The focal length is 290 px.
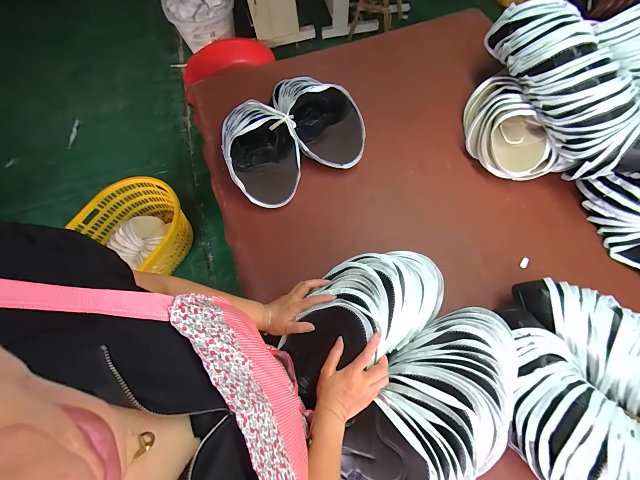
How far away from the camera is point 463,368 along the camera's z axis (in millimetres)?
524

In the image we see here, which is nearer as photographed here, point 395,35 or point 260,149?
point 260,149

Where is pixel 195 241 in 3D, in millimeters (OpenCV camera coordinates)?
(-650, 6, 1494)

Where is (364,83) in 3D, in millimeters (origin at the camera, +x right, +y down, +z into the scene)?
(168, -597, 1093)

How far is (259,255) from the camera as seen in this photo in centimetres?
81.5

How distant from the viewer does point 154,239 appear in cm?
139.4

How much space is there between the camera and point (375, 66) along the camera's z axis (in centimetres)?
105.1

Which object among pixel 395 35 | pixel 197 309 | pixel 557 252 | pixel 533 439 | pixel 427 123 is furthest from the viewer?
pixel 395 35

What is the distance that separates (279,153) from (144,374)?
2.335 ft

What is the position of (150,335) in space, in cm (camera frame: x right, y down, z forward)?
(-14.5, 8.2, 24.5)

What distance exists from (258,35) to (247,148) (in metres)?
1.43

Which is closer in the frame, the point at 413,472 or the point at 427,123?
the point at 413,472

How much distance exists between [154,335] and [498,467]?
740 mm

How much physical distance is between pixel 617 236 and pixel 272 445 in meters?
0.94

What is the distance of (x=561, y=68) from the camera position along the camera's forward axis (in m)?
0.67

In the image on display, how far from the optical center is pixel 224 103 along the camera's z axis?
975 mm

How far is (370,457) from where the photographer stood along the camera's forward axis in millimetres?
493

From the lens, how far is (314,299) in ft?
1.98

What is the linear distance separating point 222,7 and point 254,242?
164.6cm

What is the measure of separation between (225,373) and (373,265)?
1.379 ft

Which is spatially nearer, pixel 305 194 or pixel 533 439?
pixel 533 439

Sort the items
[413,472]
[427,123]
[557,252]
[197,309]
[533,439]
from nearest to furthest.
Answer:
[197,309], [413,472], [533,439], [557,252], [427,123]

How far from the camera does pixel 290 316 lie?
60.5 centimetres
